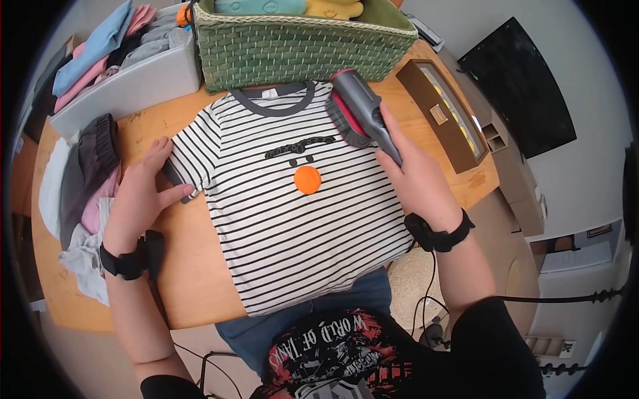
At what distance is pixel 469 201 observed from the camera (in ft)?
1.51

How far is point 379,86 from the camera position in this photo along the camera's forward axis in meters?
0.44

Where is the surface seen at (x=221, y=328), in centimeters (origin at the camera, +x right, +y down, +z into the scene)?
(-24.6, 31.9, 36.5)

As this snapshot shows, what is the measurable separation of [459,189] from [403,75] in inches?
12.89

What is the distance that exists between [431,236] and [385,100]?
338 mm

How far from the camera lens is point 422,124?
0.45 metres

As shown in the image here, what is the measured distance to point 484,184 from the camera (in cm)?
50.3

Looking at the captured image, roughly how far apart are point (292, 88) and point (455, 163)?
417mm

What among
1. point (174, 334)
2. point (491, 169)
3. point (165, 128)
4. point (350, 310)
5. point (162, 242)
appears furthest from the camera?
point (174, 334)

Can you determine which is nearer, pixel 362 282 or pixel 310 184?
pixel 310 184

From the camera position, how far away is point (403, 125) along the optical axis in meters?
0.43

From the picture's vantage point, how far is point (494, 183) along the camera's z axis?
534 mm

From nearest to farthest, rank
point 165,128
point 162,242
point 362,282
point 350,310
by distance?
point 162,242
point 165,128
point 350,310
point 362,282

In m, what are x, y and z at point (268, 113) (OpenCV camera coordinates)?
(-0.097, -0.139, 0.323)

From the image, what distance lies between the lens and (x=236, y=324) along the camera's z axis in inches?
14.17

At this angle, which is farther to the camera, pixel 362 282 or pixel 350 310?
pixel 362 282

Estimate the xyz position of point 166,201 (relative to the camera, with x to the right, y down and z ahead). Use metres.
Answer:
(-0.215, 0.009, 0.216)

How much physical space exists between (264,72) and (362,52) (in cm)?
17.9

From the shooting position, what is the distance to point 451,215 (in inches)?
8.89

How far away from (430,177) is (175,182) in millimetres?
364

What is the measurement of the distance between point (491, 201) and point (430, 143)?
1.39 meters

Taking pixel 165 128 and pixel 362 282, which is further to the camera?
pixel 362 282

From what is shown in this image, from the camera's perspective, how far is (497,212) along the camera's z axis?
4.402 feet
